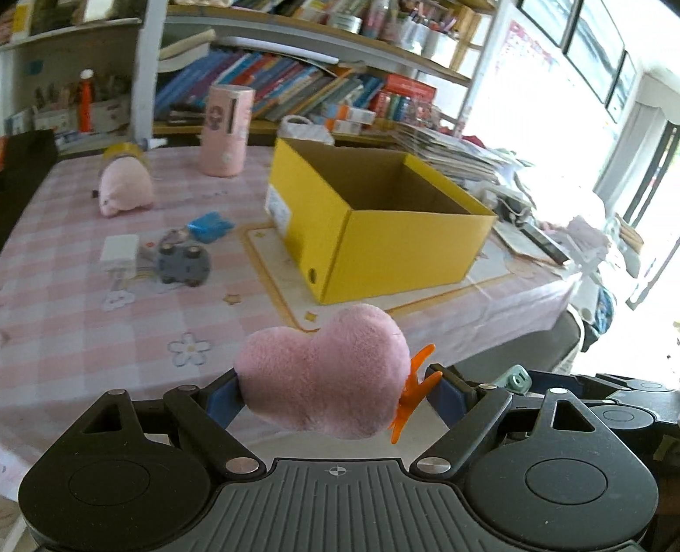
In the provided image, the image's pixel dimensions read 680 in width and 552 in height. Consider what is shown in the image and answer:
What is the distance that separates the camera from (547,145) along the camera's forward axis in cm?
177.5

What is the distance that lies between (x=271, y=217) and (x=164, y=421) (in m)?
0.410

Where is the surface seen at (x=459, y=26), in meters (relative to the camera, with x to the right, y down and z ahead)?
(0.382, -0.809, 0.773)

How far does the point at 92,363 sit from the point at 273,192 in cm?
32.4

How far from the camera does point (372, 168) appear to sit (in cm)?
52.2

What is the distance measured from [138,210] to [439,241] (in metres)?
0.419

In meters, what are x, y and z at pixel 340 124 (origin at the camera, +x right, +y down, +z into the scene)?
(0.002, -0.419, 0.836)

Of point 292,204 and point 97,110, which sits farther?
point 97,110

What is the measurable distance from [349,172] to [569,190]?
2.282 m

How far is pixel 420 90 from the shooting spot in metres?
0.950

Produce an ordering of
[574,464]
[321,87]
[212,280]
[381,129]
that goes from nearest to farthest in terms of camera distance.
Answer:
[574,464], [212,280], [321,87], [381,129]

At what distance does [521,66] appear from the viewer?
1258mm

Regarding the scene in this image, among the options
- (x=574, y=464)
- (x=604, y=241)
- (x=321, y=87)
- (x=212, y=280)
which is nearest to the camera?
(x=574, y=464)

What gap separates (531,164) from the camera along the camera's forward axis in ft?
5.242

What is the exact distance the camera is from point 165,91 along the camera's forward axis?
60.3cm

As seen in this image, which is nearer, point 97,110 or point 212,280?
point 212,280

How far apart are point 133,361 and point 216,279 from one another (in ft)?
0.444

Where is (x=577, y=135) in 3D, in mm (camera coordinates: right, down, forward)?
(1847, -1132, 1887)

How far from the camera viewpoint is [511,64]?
123.1 cm

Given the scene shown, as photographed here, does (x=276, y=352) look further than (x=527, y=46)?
No

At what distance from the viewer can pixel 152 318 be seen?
0.278m

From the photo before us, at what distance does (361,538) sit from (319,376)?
7.7 centimetres

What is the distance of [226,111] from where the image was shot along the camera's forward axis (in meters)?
0.473
